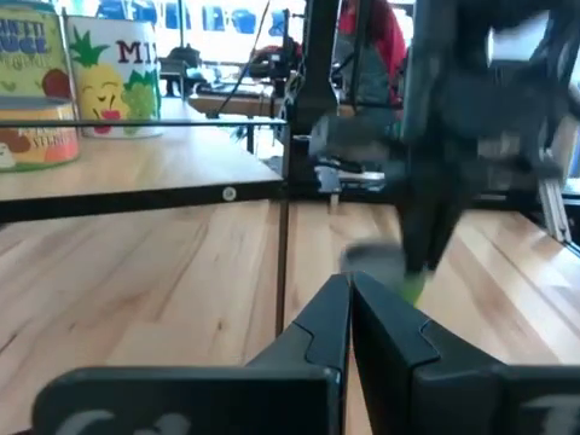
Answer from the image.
How far is the surface at 62,144 from me, looking through this camera, in m? Use a full sentence.
Answer:
The camera sees the surface at 62,144 at a depth of 0.235 metres.
Is the surface at 301,99 farther from the camera than the surface at 146,92? Return a boolean.
Answer:
True
Less than 0.4 metres between the lens and the surface at 71,105? Return a boolean.
Answer:
True
Along the viewing direction, how far away is the surface at 445,177, in m? Use a full sentence.
Answer:
The distance between the lens and the surface at 445,177 is 0.257 metres.
What is the distance between the camera and the surface at 85,151, in m? Use a full sentence.
Answer:
The distance from the camera to the surface at 85,151 is 0.269 metres.
the depth at the surface at 135,326, in m? Use a full sentence.
Answer:
The camera depth at the surface at 135,326 is 0.329 metres.
Using depth, how far is the surface at 71,105 from the surface at 445,177, in m? Use a full sentence.
Answer:
The 3D distance between the surface at 71,105 and the surface at 445,177 comes to 0.239 metres.
